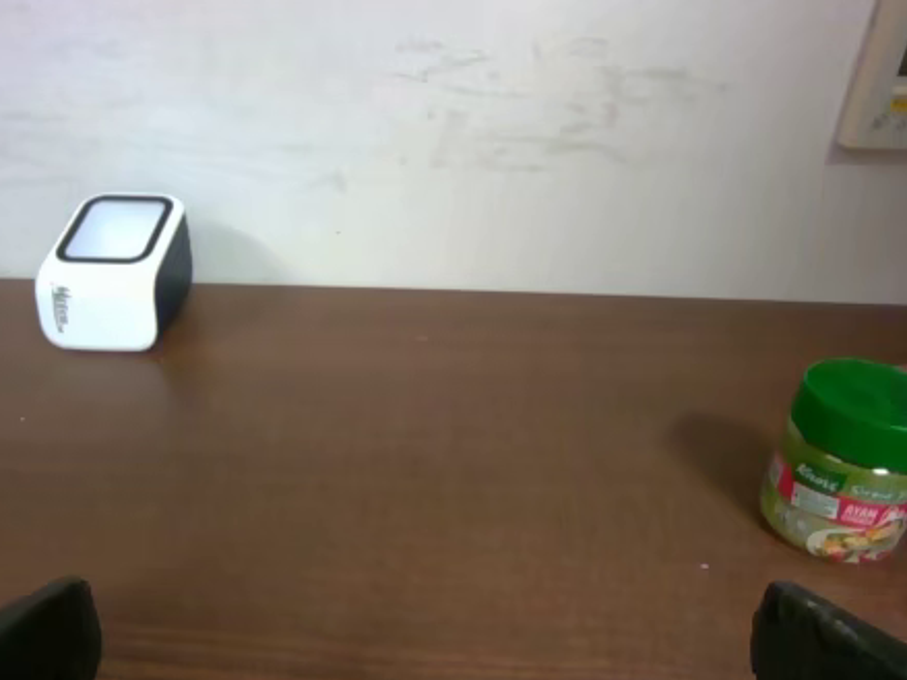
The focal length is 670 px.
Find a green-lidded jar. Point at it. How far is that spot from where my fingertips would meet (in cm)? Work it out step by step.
Where the fingertips would meet: at (420, 616), depth: about 9.5 cm
Green-lidded jar: at (870, 426), depth: about 29.4 cm
Ahead = object depth - fingertip depth = 29.4 - 9.5 = 19.9 cm
Right of the fingertips: about 19.9 cm
Down from the fingertips: about -1.0 cm
Total distance = sqrt(ahead^2 + right^2 + down^2) = sqrt(19.9^2 + 19.9^2 + (-1.0)^2) = 28.2 cm
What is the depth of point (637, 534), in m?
0.350
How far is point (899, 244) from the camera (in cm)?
59.6
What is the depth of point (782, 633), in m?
0.088
